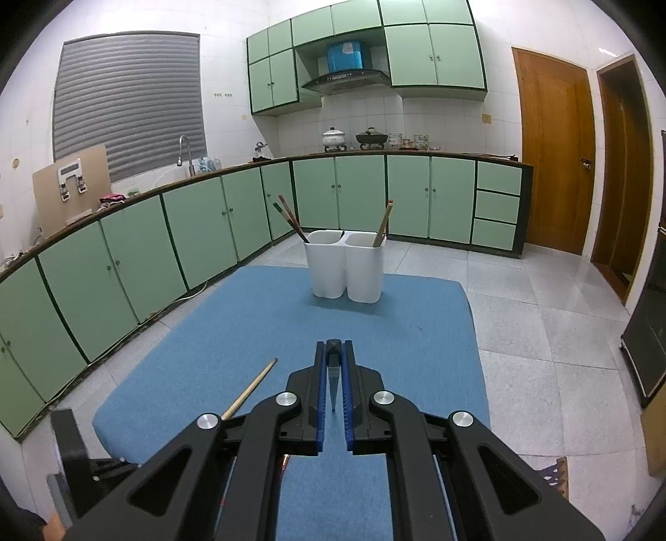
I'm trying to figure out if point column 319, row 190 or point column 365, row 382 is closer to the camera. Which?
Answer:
point column 365, row 382
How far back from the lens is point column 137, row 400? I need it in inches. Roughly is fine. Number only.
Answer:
12
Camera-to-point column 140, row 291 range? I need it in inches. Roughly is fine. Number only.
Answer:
48
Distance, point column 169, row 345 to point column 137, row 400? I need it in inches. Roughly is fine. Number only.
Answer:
6
